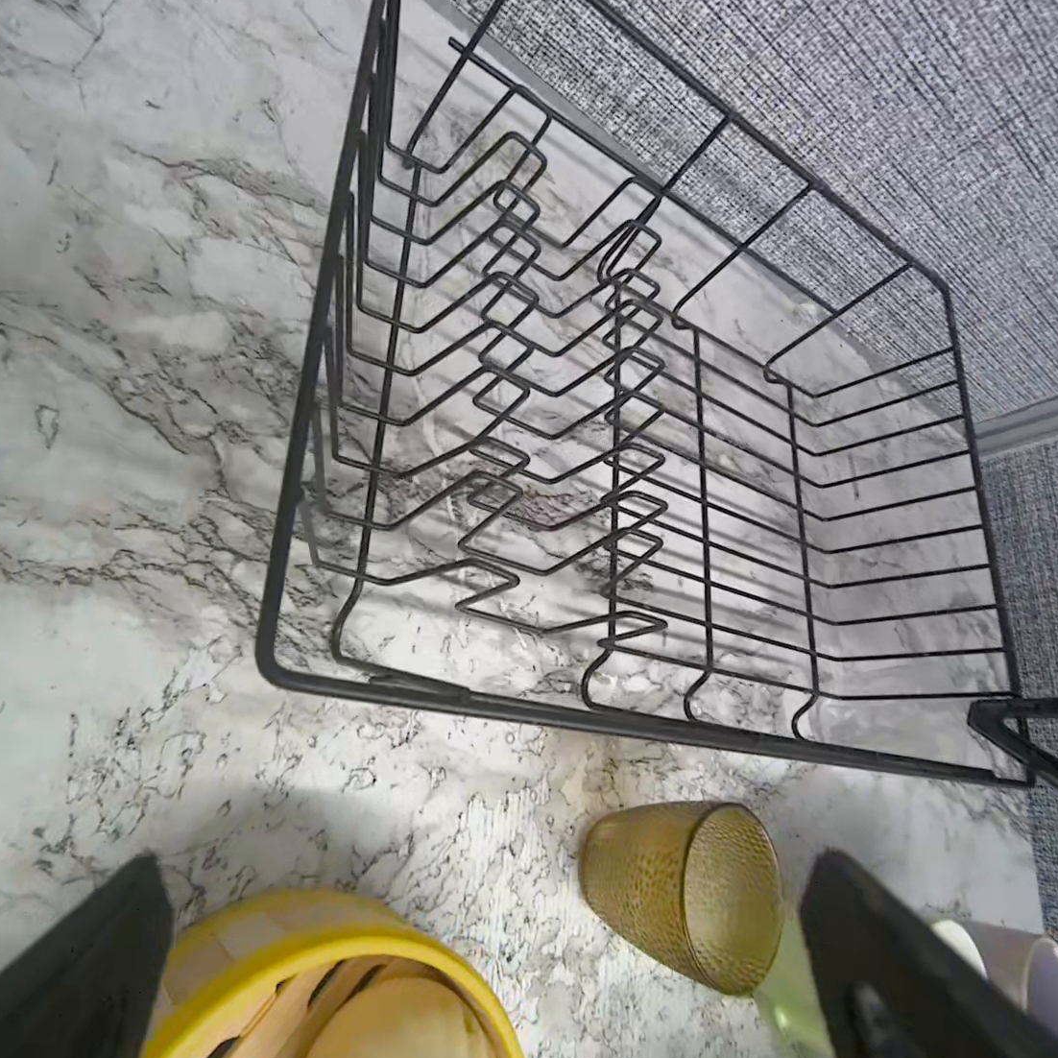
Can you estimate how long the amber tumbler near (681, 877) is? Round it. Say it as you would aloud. Four inches
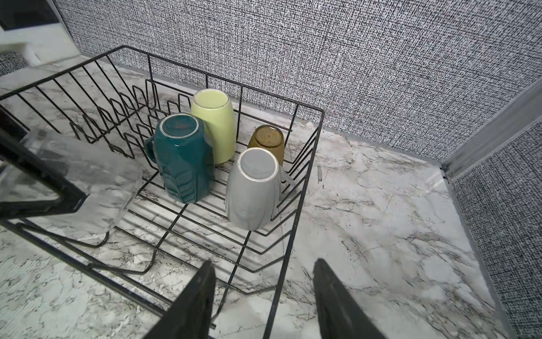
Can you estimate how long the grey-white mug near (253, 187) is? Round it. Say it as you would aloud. Five inches
